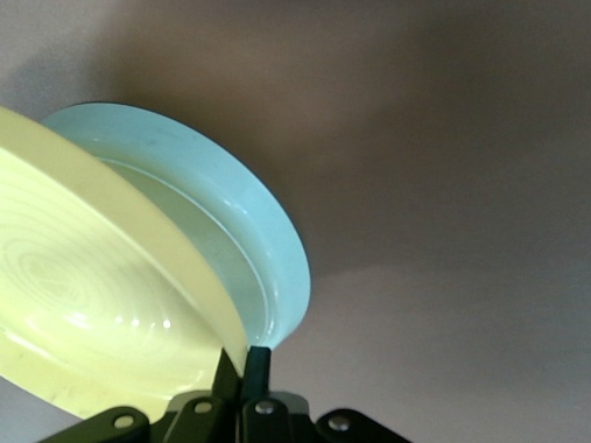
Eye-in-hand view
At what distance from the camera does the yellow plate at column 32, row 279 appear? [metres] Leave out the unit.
0.181
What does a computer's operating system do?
It manages the computer's hardware and lets other programs run on it.
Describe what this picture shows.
A black gripper at the bottom of the view is at the rim of a pale yellow plate, which is tilted. A light blue plate sits partly hidden behind it. The background is a plain greyish surface with soft brownish shadows.
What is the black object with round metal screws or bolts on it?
It looks like the robot's or hand-held tool's gripper.
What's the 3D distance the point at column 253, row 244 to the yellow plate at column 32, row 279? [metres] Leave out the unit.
0.092
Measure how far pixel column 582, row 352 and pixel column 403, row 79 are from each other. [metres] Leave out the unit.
0.149
